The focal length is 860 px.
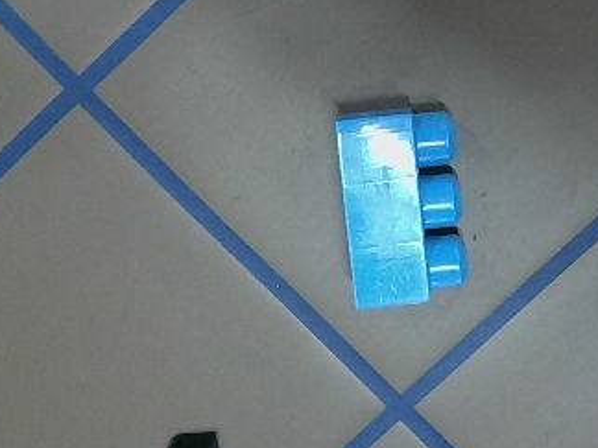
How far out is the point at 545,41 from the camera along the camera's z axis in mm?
416

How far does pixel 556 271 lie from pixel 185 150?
20.4 centimetres

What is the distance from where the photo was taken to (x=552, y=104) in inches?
16.66

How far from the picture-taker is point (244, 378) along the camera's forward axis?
1.563ft

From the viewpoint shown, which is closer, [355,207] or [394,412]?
[355,207]

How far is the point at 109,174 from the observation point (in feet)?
1.51

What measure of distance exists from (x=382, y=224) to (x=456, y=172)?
0.05 metres

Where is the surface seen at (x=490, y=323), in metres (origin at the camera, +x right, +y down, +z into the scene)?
(0.101, 0.053, 0.453)

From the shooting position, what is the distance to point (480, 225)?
44.3 centimetres

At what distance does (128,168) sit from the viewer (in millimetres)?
457

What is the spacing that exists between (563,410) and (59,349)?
0.890 feet

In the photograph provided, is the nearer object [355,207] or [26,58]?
[355,207]

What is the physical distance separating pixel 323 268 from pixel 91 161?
0.432 feet

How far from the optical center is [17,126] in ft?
1.51

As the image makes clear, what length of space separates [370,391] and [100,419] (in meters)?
0.15

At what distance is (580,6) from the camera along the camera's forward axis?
410mm

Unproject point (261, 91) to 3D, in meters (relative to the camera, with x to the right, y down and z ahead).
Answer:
(-0.019, -0.068, 0.440)

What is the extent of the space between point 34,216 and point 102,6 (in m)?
0.12

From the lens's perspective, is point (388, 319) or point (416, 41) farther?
point (388, 319)

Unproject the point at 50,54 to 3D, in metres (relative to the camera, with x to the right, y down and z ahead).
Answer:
(-0.124, -0.086, 0.448)

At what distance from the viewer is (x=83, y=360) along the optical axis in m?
0.48
